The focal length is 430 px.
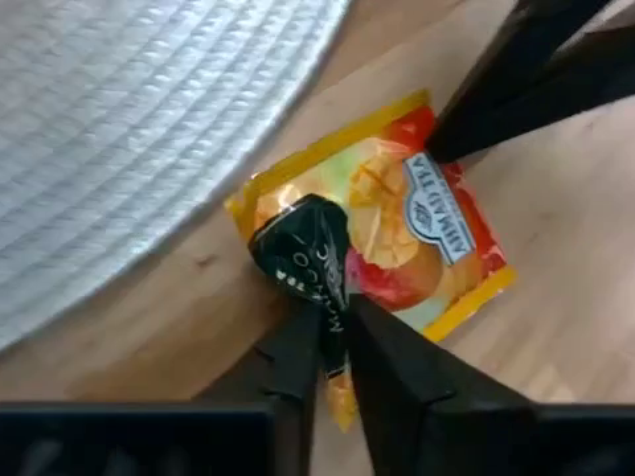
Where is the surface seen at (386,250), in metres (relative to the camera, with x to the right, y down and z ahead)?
(0.019, 0.003, 0.118)

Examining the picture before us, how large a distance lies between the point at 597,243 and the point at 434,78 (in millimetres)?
87

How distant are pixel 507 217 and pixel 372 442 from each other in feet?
0.295

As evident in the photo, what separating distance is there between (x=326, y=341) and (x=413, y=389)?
4.0 cm

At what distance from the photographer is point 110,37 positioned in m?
0.096

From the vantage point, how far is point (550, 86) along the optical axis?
110mm

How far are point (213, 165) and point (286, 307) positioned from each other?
39mm

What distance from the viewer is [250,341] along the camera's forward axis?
10.5 centimetres

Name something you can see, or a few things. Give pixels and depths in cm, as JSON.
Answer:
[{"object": "dark navy-black tea sachet", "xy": [303, 251], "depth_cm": 10.3}]

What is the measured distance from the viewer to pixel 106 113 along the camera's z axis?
0.094 metres

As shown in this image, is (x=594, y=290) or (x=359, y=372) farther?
(x=594, y=290)

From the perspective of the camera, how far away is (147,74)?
9.8 centimetres

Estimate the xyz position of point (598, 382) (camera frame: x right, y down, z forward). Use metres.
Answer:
(0.099, 0.051, 0.154)

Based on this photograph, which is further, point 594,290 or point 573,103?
point 594,290

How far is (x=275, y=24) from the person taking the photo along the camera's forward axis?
0.368ft

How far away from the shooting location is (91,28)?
0.309 feet

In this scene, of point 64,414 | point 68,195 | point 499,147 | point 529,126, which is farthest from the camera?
point 499,147

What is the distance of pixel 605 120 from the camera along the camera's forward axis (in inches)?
6.46
